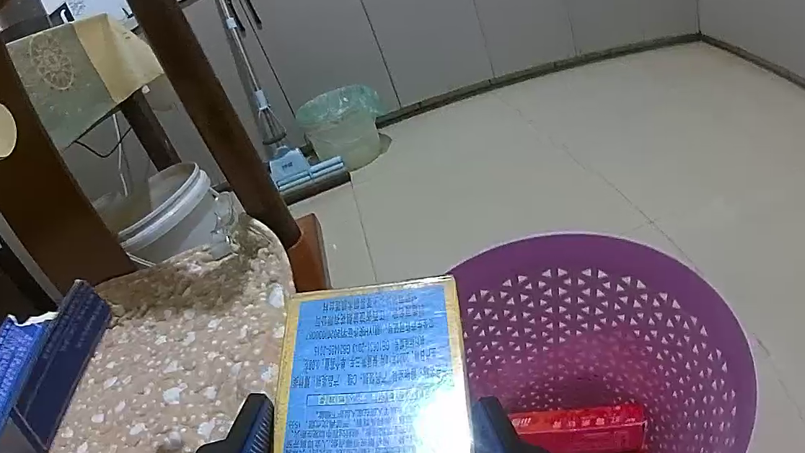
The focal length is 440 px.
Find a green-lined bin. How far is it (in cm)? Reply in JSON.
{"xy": [340, 125], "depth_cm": 128.1}
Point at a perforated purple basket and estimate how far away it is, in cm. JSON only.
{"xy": [703, 340], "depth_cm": 21.5}
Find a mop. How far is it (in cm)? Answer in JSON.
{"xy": [299, 170], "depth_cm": 131.2}
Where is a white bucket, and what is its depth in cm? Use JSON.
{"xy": [173, 217], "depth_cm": 86.1}
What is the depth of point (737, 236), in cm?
68.6
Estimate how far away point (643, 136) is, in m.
1.024
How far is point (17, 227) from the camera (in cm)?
31.2
